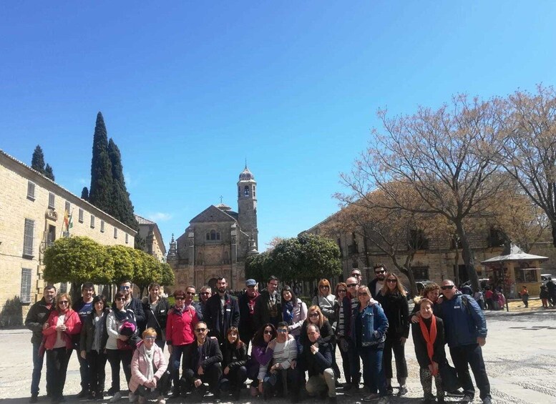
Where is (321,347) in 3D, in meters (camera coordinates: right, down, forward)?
(0.63, 2.10, 6.00)

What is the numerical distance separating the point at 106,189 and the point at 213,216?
20725 mm

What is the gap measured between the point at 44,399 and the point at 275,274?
97.3 ft

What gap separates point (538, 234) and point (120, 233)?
1450 inches

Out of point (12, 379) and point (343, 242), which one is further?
point (343, 242)

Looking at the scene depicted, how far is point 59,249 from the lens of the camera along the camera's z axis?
68.7 feet

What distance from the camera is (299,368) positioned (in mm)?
5980

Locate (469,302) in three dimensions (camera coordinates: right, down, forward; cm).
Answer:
(256, 135, 557)

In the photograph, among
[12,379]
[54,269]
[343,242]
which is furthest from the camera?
[343,242]

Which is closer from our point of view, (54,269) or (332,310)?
(332,310)

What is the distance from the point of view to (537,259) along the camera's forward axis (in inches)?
913

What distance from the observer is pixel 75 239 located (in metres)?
21.8

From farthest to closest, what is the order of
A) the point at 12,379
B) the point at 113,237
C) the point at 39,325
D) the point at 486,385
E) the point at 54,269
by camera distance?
the point at 113,237
the point at 54,269
the point at 12,379
the point at 39,325
the point at 486,385

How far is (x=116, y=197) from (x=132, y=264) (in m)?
17.9

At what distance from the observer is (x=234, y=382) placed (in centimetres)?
618

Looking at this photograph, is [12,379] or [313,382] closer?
[313,382]

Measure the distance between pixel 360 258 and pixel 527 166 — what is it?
21787mm

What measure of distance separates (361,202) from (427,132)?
5.97 m

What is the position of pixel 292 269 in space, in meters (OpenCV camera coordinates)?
(1.18, 5.57, 34.56)

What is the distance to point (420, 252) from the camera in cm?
3797

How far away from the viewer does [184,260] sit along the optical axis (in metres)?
59.4

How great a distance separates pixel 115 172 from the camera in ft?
146

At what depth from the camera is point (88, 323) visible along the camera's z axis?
6309 mm
